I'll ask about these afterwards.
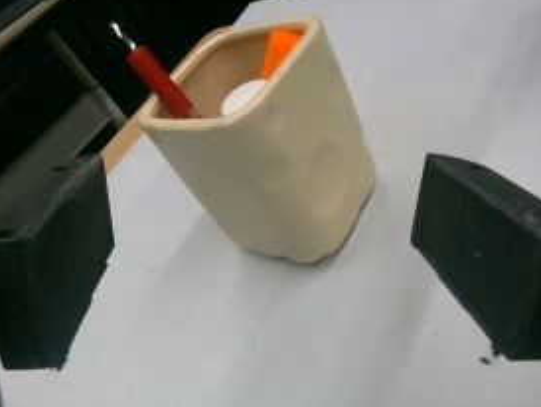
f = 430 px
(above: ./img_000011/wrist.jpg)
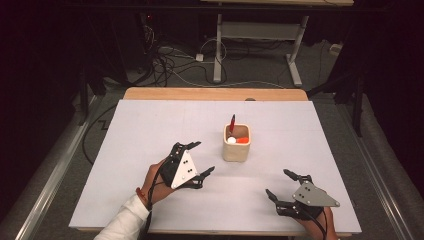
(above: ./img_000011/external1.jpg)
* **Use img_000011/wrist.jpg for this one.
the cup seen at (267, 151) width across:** 96 mm
